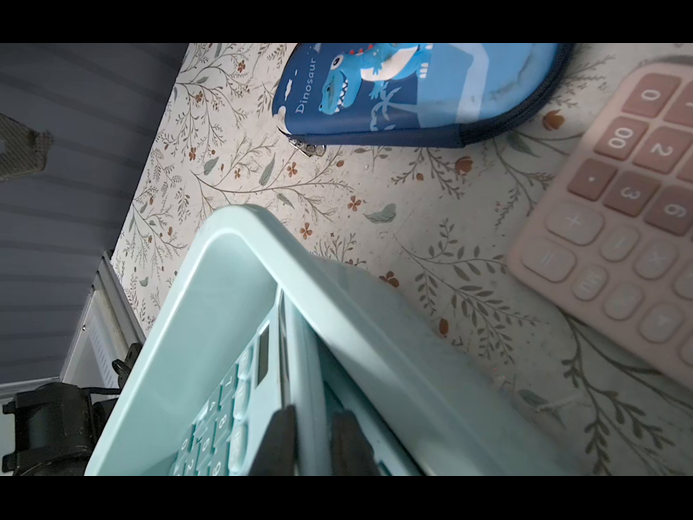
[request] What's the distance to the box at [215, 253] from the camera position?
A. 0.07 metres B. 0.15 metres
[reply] B.
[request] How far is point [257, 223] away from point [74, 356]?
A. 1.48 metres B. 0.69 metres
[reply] B.
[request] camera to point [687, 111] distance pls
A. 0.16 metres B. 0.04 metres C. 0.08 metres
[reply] A.
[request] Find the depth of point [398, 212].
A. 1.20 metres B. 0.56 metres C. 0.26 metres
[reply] C.
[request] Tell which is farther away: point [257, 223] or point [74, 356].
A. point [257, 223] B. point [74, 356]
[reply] B.
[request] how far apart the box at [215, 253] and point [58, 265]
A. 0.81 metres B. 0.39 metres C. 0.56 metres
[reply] C.
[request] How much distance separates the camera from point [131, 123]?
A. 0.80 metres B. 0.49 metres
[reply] B.
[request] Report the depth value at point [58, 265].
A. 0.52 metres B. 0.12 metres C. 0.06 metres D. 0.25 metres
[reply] A.
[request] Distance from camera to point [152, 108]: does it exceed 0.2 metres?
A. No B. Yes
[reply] B.
